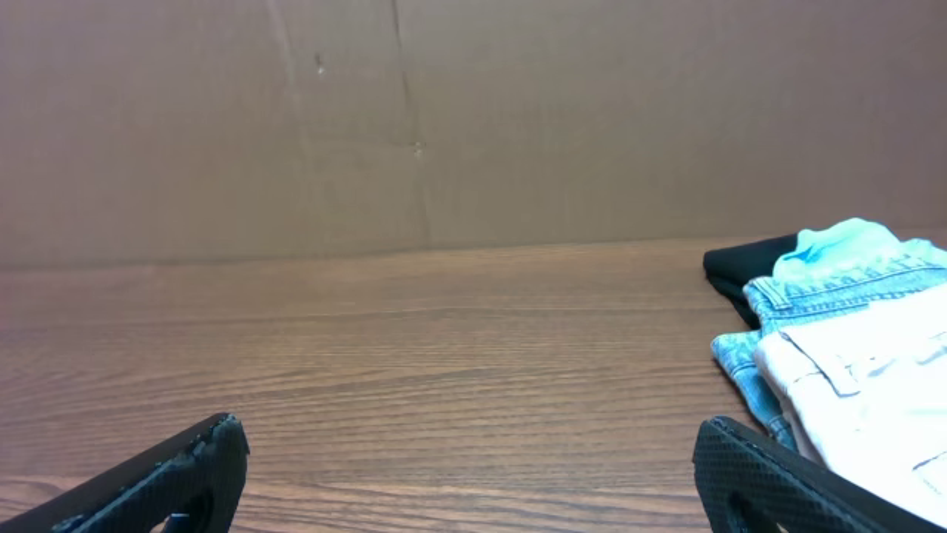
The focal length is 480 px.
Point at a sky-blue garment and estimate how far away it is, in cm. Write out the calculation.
Position in the image: (855, 239)
Endpoints: (781, 258), (890, 232)
Span in pixels = sqrt((890 - 781)^2 + (258 - 232)^2) = 112 px
True span: about 10.7 cm
Distance = focal length * true span / span in pixels = 480 * 10.7 / 112 = 45.9 cm
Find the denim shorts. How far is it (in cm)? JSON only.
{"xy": [823, 295], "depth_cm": 36.4}
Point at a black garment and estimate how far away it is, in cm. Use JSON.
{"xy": [737, 264], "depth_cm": 46.2}
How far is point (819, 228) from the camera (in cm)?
59.1
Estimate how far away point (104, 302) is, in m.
0.606
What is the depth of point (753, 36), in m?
0.513
